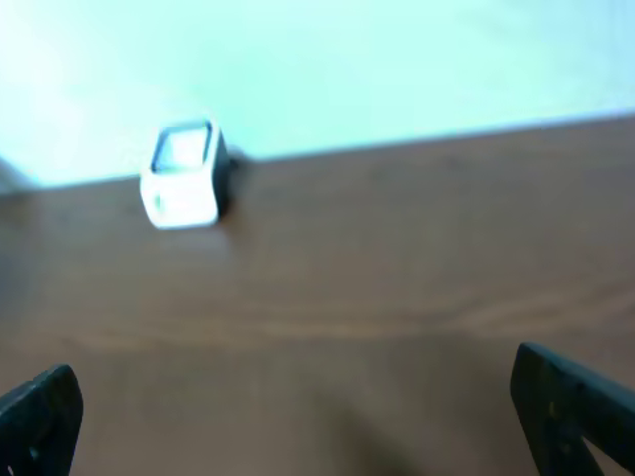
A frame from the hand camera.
Input: Camera-wise, the surface at [212, 187] or the surface at [289, 87], which is closer?
A) the surface at [289, 87]
B) the surface at [212, 187]
Output: B)
Input: Which of these is closer to the viewer: the surface at [581, 422] or the surface at [363, 180]?
A) the surface at [581, 422]
B) the surface at [363, 180]
Output: A)
Input: Which one's further back, the surface at [17, 36] or the surface at [322, 392]?
A) the surface at [17, 36]
B) the surface at [322, 392]
Output: A)
Input: How far from the camera would you say the surface at [1, 91] is?
A) 22 in
B) 11 in
C) 5 in
Output: A)
Input: I'm wondering how far the surface at [212, 187] is from the surface at [289, 87].
A) 4 in
B) 7 in
C) 12 in
Output: B)
Input: What's the spatial distance between the surface at [17, 36] and the surface at [1, 91]?
A) 7 in
B) 4 in
C) 2 in
Output: B)
